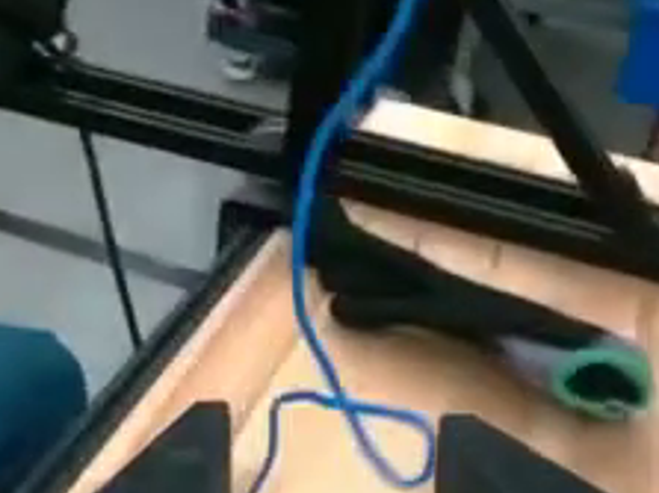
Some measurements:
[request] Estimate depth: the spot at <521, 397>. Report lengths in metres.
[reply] About 0.509 m.
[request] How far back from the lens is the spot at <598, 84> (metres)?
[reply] 2.771 m or so.
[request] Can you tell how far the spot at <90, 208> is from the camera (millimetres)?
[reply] Estimated at 2036 mm.
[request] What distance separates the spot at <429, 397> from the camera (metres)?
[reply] Approximately 0.499 m.
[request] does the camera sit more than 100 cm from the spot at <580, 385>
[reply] No.
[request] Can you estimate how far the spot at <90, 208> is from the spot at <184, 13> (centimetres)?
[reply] 126.4 cm or so.
